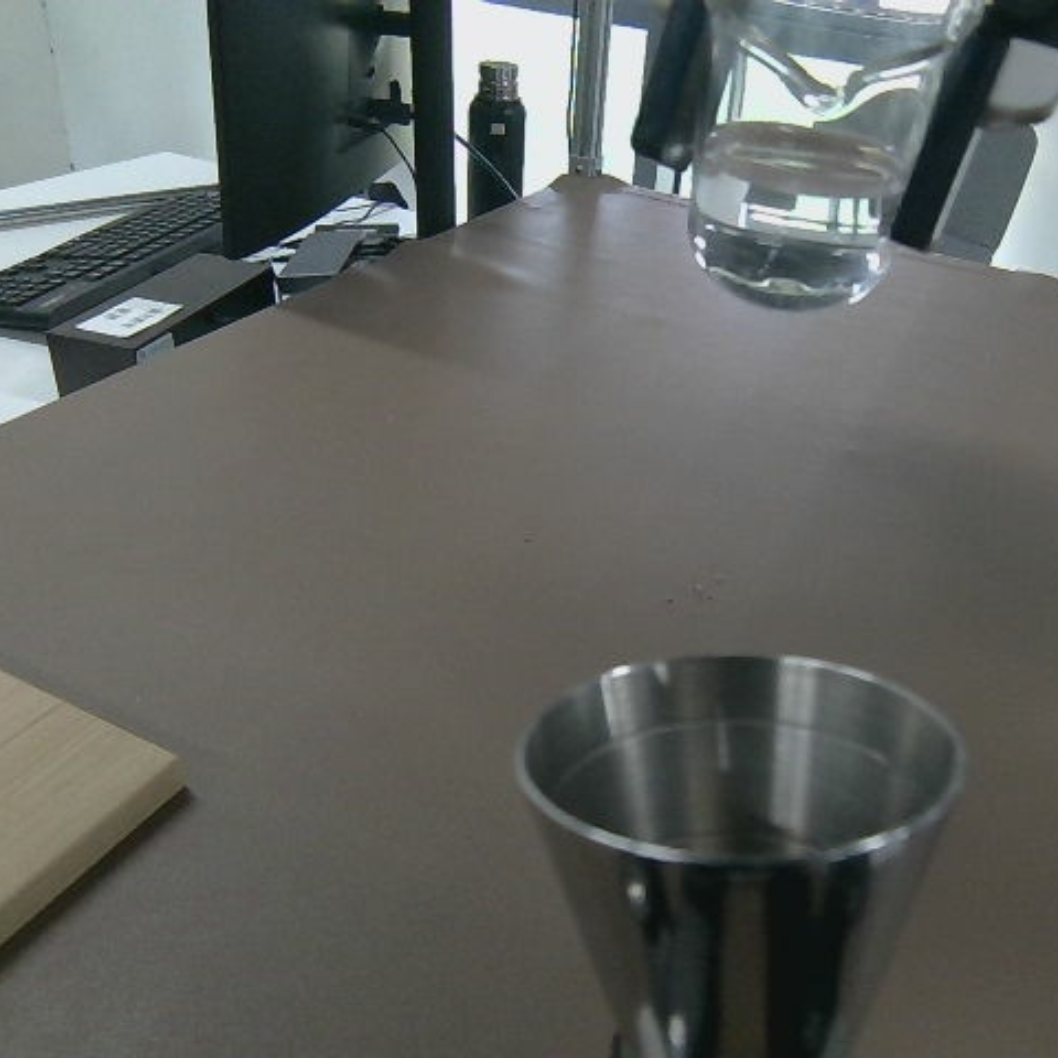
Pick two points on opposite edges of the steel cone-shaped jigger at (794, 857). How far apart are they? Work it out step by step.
Physical size ≈ 3.8 cm
Edge pixels: (554, 857), (926, 857)
Size in pixels = 926 − 554 = 372 px
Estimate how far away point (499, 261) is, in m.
1.000
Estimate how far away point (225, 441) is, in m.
0.654
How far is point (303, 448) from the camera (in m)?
0.660
